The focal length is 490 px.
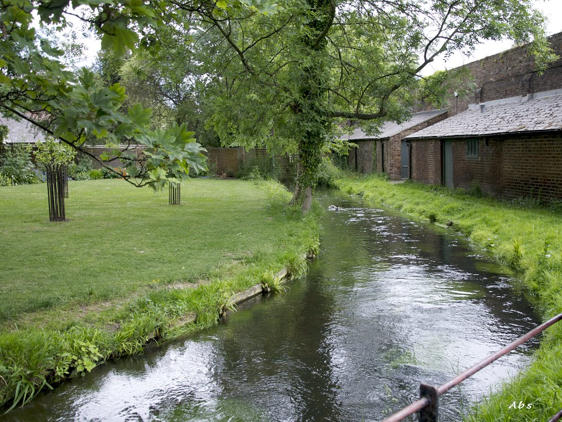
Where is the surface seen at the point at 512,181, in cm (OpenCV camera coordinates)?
(783, -100, 1651)

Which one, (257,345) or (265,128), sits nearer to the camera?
(257,345)

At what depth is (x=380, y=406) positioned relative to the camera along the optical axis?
487 cm

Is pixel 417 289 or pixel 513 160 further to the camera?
pixel 513 160

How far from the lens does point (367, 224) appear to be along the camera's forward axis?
602 inches

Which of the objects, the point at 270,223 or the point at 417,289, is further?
the point at 270,223

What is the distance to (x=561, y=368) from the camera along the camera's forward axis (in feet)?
14.6

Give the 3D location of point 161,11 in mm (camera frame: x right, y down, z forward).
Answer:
(-1416, -2359, 5782)

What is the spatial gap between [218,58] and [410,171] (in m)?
15.0

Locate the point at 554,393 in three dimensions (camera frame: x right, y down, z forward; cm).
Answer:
(220, 147, 392)

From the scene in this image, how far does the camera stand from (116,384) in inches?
209

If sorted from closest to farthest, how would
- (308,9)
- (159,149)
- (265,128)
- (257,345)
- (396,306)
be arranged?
(159,149)
(257,345)
(396,306)
(308,9)
(265,128)

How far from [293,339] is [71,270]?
158 inches

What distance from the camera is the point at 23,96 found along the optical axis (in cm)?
424

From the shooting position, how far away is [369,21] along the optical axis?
14428 millimetres

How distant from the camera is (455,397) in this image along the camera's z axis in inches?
199

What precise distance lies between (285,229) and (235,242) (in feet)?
7.83

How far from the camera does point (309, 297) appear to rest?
8320 mm

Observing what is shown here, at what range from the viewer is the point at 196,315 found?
6.92m

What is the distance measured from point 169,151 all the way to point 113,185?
875 inches

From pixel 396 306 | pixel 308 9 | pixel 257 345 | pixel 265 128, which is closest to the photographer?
pixel 257 345

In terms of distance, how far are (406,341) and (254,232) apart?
6443 mm

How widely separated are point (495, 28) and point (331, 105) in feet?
16.2
